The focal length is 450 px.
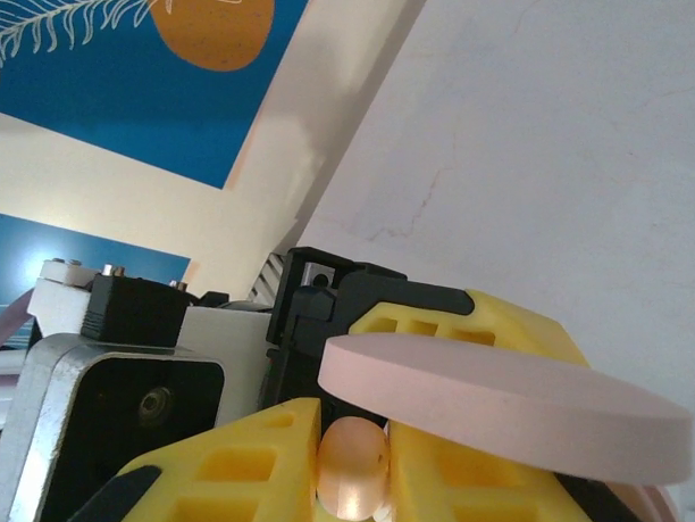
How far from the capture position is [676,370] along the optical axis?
0.305 meters

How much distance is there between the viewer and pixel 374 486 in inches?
3.36

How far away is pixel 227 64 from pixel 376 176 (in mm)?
246

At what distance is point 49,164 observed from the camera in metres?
0.549

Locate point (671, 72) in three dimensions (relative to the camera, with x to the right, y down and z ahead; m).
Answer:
(0.258, -0.150, 0.351)

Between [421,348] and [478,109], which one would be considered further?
[478,109]

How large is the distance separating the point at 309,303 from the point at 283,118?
577mm

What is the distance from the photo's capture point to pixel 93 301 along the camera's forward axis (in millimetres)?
106

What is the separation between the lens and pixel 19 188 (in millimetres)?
547

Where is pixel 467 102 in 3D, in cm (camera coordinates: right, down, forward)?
(13.7, -18.1, 50.9)

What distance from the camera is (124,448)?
98 millimetres

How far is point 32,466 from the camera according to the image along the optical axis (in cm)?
8.8

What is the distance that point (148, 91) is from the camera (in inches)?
21.99

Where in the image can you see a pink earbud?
(351, 470)

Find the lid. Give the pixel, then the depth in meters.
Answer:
[499,402], 0.055 meters

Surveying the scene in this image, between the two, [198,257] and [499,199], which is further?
[198,257]

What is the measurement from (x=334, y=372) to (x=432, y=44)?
598mm

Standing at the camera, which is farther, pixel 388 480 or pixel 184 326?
pixel 184 326

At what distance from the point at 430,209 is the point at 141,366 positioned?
44.6 centimetres
